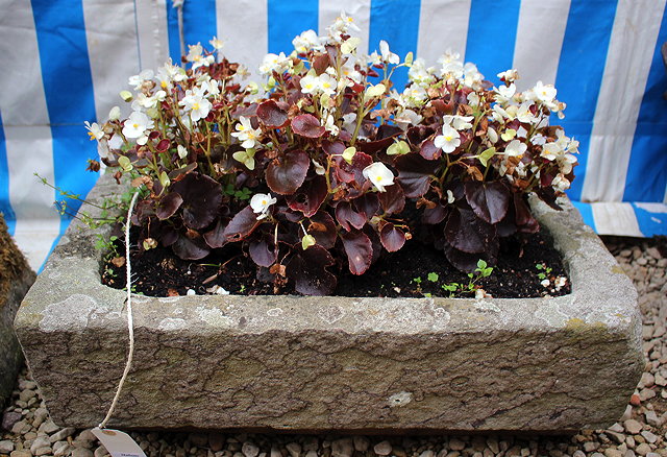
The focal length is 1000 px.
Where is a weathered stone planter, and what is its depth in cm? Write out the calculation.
Pixel: (339, 351)
Endpoints: (26, 351), (641, 356)
Apparent size = sqrt((641 - 26)^2 + (356 - 351)^2) = 615 px
Real size: about 70.4 cm
Depth = focal length * real size / apparent size = 1000 * 70.4 / 615 = 114.5 cm
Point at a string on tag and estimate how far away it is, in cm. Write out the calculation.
Pixel: (129, 315)
Endpoints: (102, 428), (136, 192)
Apparent size = sqrt((136 - 102)^2 + (428 - 192)^2) = 238 px
Real size: about 26.5 cm
Depth = focal length * real size / apparent size = 1000 * 26.5 / 238 = 111.3 cm
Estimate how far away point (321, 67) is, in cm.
120.4
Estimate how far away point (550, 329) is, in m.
1.11
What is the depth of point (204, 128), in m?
1.27
